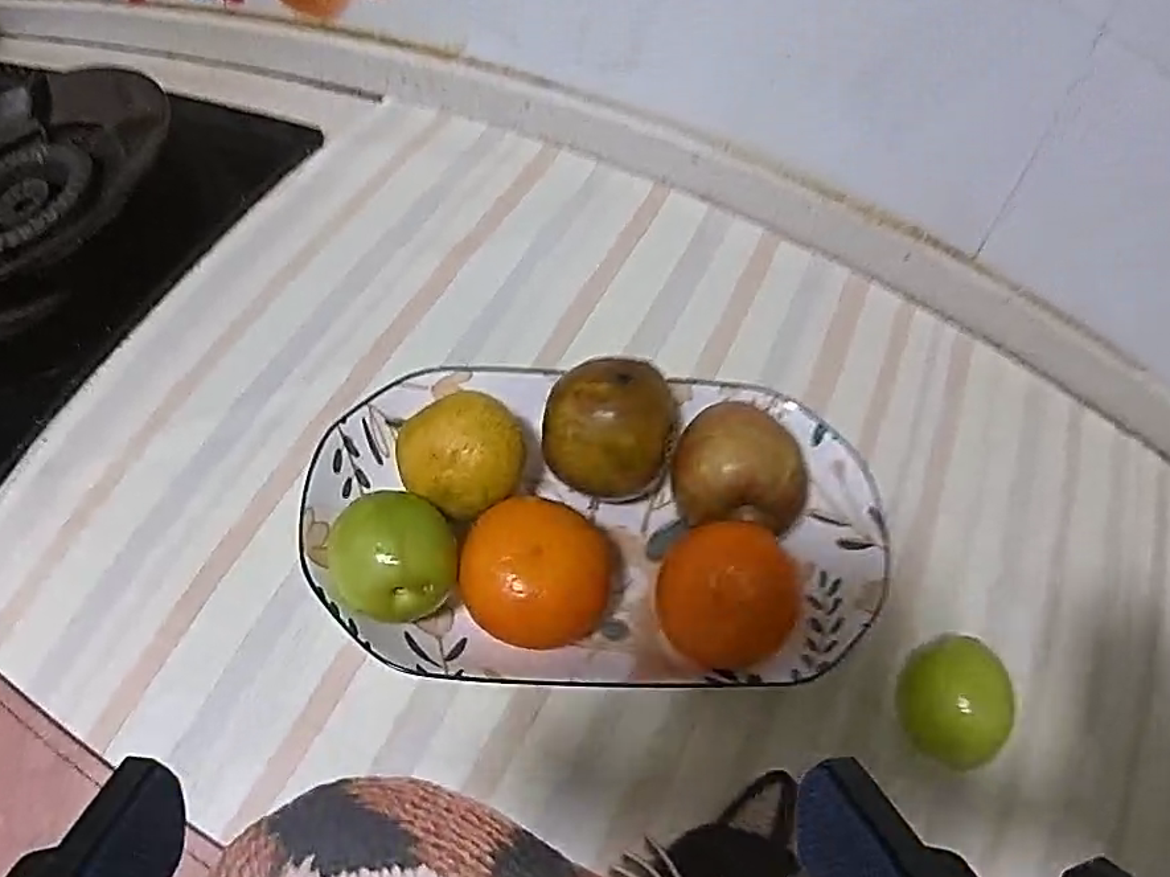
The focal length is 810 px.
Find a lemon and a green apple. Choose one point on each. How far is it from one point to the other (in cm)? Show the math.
Lemon: at (462, 450), depth ≈ 34.6 cm
Green apple: at (388, 550), depth ≈ 32.4 cm
Difference across the image ≈ 5.1 cm
Depth difference = 34.6 − 32.4 = 2.2 cm
Straight-line distance = √(difference across the image² + depth difference²) = √(5.1² + 2.2²) = 5.6 cm
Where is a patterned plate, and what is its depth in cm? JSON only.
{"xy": [844, 545], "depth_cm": 37.5}
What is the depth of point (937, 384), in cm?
44.2
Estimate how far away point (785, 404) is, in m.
0.397
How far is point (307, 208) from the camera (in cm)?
49.3
